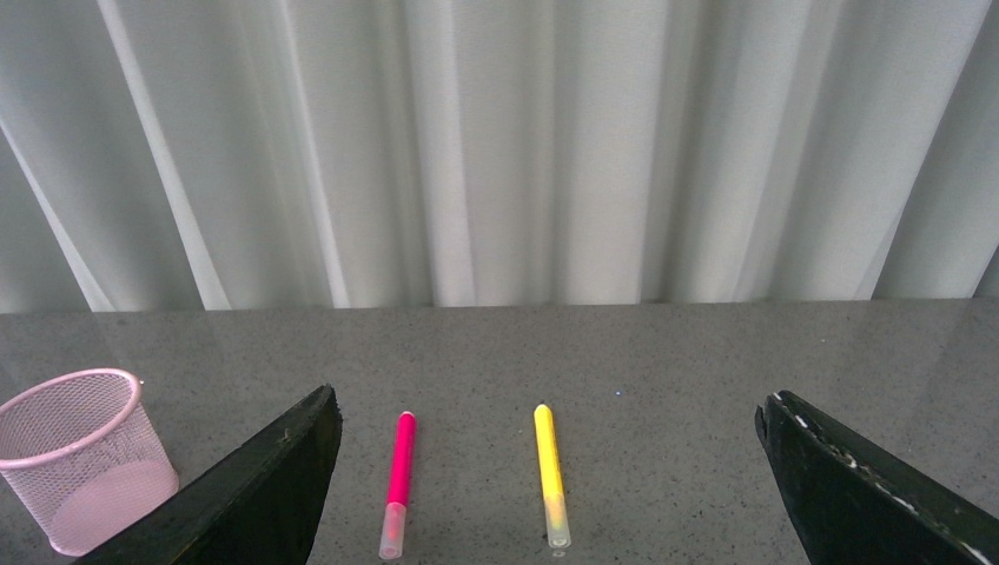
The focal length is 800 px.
> From the hand camera, give the pink pen at [401, 471]'s vertical offset from the gripper centerline. Answer in m.
down by 0.278 meters
> How far must I translate sideways so my jaws align with the cup at [65, 384]? Answer in m.
left by 0.256 meters
> Compute the depth of the cup at [65, 384] in camera coordinates. Answer in m.
0.454 meters
> How far is the pink pen at [401, 471] displaced sideways from the gripper fingers? Answer in m.
left by 0.072 meters
> Tell me the along-axis distance from the gripper's tips to the pink pen at [401, 471]. Answer in m.
0.294 meters
